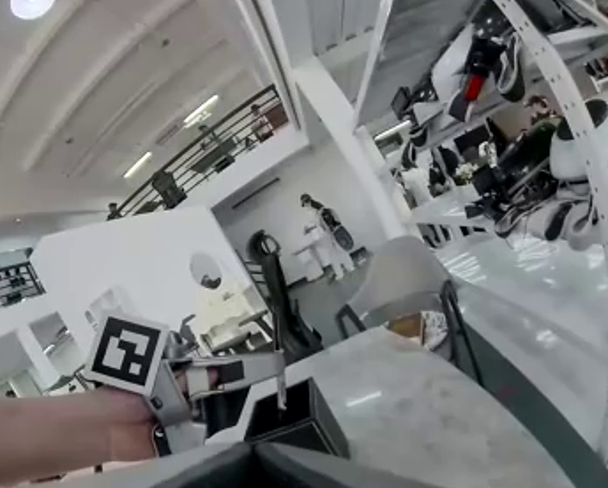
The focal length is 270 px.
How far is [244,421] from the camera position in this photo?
48.3 centimetres

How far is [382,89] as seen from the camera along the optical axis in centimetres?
167.8

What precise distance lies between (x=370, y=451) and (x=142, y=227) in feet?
13.867

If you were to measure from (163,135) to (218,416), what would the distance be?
908.2cm

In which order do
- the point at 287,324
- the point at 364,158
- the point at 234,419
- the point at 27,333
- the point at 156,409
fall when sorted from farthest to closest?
the point at 27,333
the point at 364,158
the point at 287,324
the point at 234,419
the point at 156,409

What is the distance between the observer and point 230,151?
5.413 metres

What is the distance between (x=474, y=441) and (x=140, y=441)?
355 mm

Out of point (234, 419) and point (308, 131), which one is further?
point (308, 131)

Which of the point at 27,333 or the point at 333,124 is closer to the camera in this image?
the point at 333,124

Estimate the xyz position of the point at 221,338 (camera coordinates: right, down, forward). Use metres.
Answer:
(-1.106, 1.267, 3.339)

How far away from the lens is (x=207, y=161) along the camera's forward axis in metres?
5.308

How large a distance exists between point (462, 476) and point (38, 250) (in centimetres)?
634.6

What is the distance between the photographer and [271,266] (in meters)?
1.468

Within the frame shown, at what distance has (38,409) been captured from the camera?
121mm

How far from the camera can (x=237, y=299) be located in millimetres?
3277

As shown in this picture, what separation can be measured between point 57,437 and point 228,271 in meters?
3.676

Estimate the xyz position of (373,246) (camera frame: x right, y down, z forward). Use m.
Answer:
(1.535, 0.034, 5.997)

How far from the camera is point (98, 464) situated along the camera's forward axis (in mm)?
132

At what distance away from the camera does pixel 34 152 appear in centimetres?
466.2

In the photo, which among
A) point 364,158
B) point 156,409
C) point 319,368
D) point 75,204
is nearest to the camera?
point 156,409

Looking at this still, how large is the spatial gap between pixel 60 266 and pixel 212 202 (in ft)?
10.339

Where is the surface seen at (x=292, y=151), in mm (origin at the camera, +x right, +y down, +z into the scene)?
(-181, -1699, 4968)

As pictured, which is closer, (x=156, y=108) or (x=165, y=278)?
(x=165, y=278)
